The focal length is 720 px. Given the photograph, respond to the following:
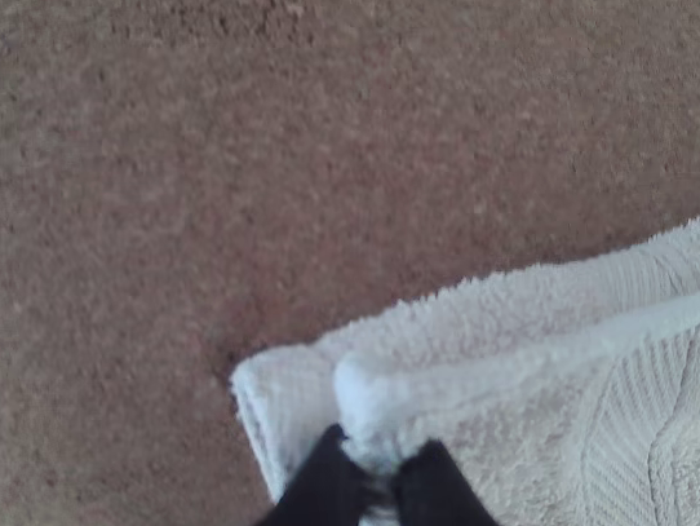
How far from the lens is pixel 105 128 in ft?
0.398

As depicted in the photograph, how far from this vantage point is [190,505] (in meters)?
0.136

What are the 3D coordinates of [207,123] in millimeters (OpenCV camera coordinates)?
(-26, -25, 125)

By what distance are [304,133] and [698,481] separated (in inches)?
4.99

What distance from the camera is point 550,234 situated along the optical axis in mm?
143

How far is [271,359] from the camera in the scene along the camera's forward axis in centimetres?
13.3

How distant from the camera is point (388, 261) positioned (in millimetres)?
137

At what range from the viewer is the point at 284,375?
0.429ft

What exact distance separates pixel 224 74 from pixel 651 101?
0.303 feet

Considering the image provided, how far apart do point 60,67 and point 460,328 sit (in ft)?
0.302

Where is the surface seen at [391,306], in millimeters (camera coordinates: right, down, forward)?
(8, 8, 138)

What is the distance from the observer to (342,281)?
13.5cm

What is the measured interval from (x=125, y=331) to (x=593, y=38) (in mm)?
113

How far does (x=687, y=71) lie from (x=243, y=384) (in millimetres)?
121

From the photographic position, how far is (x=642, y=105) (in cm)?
14.3

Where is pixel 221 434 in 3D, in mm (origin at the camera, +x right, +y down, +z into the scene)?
(-25, 33, 135)

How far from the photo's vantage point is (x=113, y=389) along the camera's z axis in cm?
12.9

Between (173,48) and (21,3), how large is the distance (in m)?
0.034
